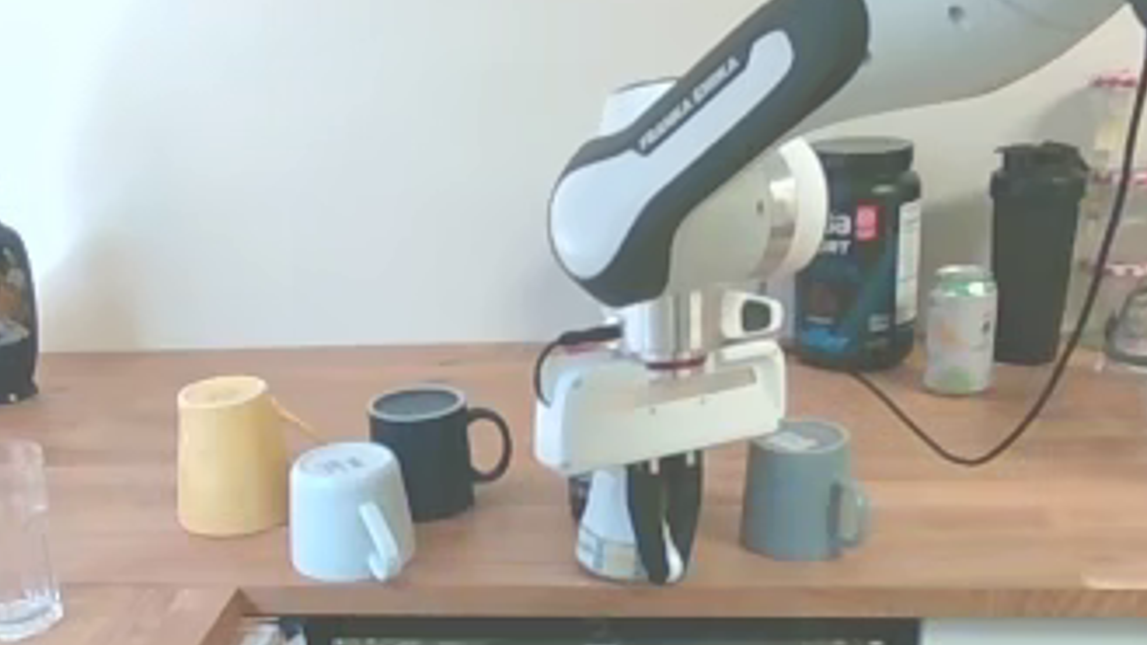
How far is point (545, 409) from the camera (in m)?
0.948
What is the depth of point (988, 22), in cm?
64.1
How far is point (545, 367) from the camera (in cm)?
93.7
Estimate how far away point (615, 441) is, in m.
0.959
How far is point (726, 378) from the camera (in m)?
0.997
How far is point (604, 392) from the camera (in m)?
0.949
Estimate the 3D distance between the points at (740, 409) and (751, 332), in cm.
6.0
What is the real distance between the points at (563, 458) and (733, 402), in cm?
14.7
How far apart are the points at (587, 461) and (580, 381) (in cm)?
5.7
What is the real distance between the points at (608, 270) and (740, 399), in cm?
23.5
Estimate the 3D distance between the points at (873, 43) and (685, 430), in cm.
36.5
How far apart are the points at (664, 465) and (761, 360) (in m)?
0.105
